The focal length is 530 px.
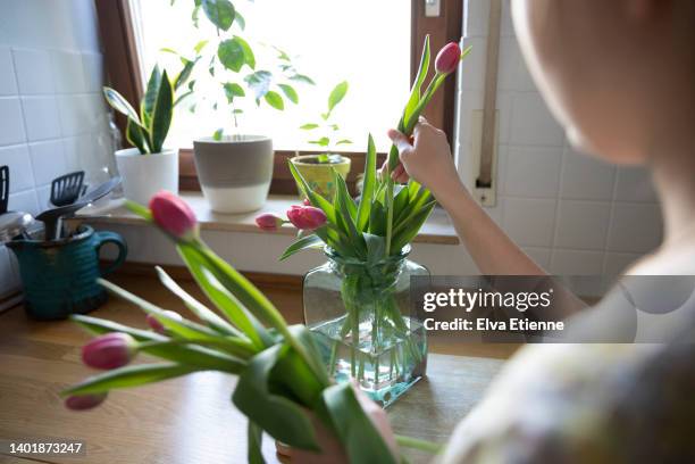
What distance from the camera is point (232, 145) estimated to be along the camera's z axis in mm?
983

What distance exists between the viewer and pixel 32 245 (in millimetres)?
893

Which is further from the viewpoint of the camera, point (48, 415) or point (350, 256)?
point (48, 415)

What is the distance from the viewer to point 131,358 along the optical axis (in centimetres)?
26

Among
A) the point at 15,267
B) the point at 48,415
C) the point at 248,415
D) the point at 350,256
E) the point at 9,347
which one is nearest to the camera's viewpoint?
the point at 248,415

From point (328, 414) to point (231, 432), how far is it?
0.36 metres

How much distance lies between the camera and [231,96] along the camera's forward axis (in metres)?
1.03

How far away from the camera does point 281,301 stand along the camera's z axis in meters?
1.00

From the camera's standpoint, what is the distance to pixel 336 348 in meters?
0.53

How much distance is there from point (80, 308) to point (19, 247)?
15 cm

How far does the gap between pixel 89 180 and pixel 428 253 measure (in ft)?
2.58

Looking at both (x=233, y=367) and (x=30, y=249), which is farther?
(x=30, y=249)

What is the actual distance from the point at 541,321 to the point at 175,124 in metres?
0.94

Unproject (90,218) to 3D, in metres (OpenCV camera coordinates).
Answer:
(-0.54, -0.03, 1.12)

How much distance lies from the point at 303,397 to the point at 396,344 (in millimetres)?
266

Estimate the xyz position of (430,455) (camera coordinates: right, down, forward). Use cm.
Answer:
(7, 19, 46)

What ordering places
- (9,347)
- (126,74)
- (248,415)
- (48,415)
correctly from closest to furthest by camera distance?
(248,415)
(48,415)
(9,347)
(126,74)

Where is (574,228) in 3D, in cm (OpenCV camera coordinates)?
(40, -1, 93)

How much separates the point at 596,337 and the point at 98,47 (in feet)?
4.23

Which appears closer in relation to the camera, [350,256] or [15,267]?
[350,256]

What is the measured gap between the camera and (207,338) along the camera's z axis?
0.29 m

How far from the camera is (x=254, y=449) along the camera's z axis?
31cm

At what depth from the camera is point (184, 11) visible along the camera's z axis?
1.16 m
